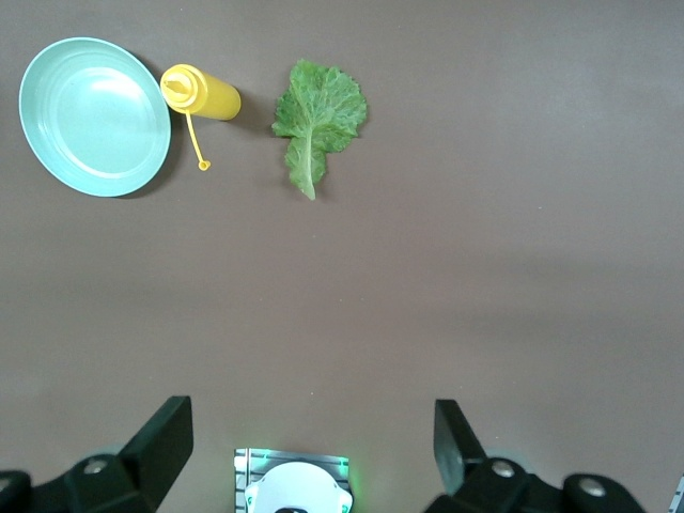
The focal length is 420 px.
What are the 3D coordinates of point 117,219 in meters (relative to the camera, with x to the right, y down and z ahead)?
(-0.335, -0.057, 0.604)

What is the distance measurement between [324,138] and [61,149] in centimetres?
36.5

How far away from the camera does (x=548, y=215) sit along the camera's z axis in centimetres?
58.6

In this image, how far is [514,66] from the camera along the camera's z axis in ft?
1.750

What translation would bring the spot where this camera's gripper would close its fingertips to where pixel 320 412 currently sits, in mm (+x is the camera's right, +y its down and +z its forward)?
(-30, 196, 524)

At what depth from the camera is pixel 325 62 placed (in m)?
0.538

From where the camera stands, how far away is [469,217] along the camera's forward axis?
590 millimetres

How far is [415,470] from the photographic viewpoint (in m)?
0.717

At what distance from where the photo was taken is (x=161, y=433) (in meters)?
0.125

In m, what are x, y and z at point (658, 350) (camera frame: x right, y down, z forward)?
(0.491, 0.143, 0.641)

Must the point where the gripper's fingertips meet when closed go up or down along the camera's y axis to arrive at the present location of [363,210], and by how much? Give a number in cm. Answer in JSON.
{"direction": "up", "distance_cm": 12.9}

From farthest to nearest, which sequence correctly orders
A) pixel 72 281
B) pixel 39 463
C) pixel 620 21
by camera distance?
pixel 39 463, pixel 72 281, pixel 620 21

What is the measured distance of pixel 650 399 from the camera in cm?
66.5

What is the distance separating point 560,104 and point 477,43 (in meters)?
0.138

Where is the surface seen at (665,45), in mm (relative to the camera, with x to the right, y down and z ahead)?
(407, -271, 522)

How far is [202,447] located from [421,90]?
0.674 meters

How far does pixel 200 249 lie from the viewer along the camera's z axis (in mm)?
614

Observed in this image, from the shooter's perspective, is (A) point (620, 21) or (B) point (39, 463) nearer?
(A) point (620, 21)

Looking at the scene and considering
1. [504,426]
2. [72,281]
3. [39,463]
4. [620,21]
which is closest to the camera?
[620,21]

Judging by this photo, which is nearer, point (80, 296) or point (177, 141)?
point (177, 141)

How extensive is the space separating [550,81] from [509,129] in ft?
0.254

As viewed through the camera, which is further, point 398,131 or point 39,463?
point 39,463

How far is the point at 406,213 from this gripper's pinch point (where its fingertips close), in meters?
0.456

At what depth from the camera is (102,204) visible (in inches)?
23.57

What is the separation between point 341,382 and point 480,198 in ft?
1.173

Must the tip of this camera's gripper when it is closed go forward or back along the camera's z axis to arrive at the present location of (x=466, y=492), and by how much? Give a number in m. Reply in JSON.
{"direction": "back", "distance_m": 0.068}

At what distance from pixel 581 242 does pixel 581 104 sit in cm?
19.1
